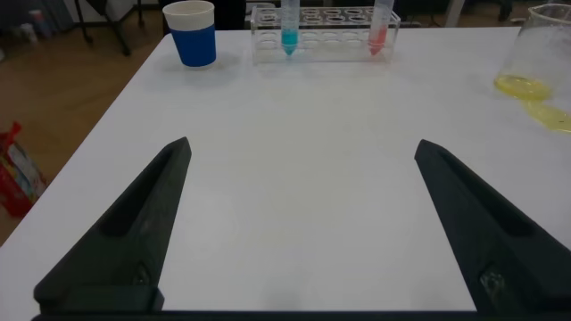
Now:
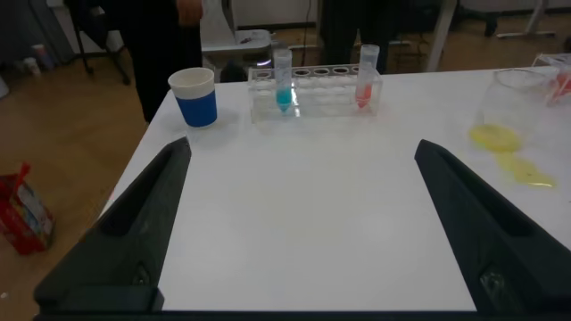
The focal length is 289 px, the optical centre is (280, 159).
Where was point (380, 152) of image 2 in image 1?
[394, 97]
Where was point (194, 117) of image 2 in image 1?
[191, 55]
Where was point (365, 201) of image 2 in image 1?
[377, 140]
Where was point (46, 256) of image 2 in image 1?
hidden
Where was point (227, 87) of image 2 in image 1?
[228, 33]
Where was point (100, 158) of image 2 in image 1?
hidden
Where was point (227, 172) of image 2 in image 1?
[225, 109]
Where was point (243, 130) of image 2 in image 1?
[244, 72]
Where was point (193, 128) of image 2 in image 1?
[188, 68]
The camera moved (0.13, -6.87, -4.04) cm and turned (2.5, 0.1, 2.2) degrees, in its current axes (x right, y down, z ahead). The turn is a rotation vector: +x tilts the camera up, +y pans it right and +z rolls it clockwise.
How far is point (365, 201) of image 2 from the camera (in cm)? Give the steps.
In image 1: (377, 140)
Lens distortion: small
Corrected for the turn = (377, 140) rotated by (-2.5, -0.1, -2.2) degrees = (376, 149)
Shift in y = 149 - 201 = -52 px
Pixels from centre = 149 - 159 = -10 px
Depth = (focal length * move down - pixels from centre * move ahead) / shift = (289 * (-6.87) - (-10) * (-4.04)) / (-52) = (-1985.43 - 40.4) / (-52) = -2025.83 / (-52) = 39.0 cm
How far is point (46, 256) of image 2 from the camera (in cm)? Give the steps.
In image 1: hidden, so can't triangulate
Estimated depth: about 115.4 cm
